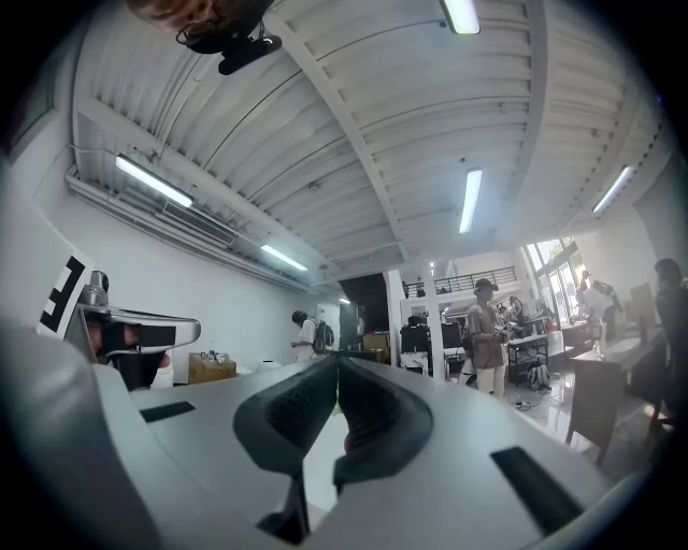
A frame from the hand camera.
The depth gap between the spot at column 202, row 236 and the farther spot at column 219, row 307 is 0.52 m.
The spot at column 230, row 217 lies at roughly 2.17 m from the camera.
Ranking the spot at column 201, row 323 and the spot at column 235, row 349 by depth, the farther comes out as the spot at column 235, row 349.
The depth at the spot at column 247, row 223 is 2.35 m.
